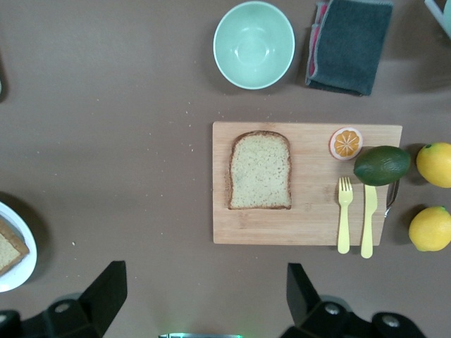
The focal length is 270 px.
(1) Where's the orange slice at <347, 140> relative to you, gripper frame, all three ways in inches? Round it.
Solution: 9 inches right, 3 inches up and 13 inches forward
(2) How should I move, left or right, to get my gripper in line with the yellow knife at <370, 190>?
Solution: right
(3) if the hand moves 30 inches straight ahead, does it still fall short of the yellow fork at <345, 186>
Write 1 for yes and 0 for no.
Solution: 0
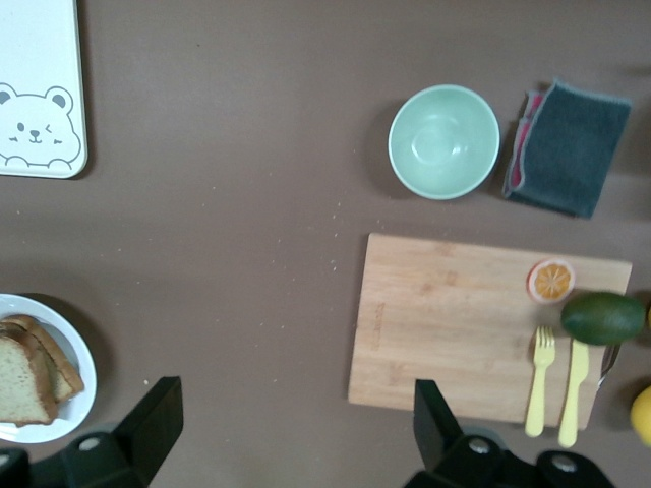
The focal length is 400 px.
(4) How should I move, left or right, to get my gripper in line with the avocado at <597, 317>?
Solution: right
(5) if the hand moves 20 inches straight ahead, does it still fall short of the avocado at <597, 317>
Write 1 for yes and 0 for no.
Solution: 0
